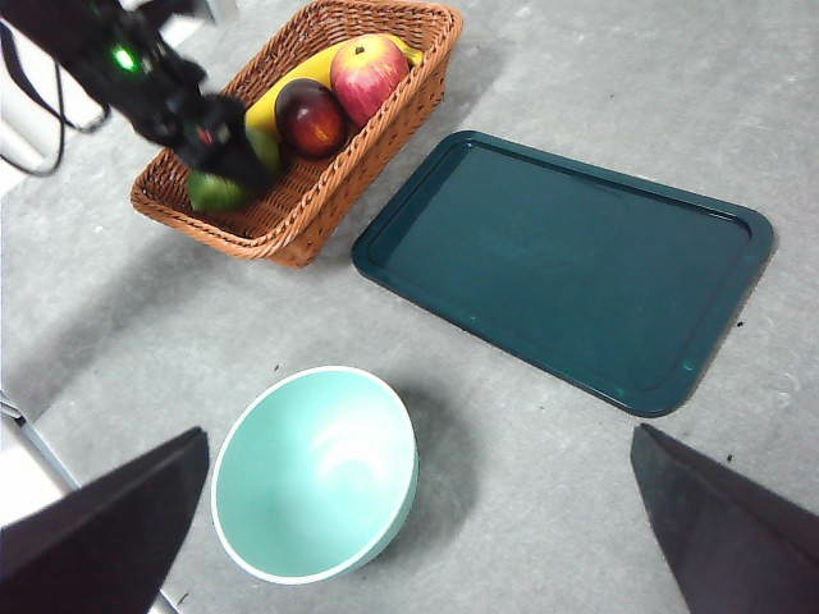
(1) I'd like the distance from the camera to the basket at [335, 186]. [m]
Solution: Approx. 0.436 metres
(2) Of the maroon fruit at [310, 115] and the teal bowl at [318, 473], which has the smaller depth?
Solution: The teal bowl
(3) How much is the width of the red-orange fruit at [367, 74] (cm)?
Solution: Approx. 6.6 centimetres
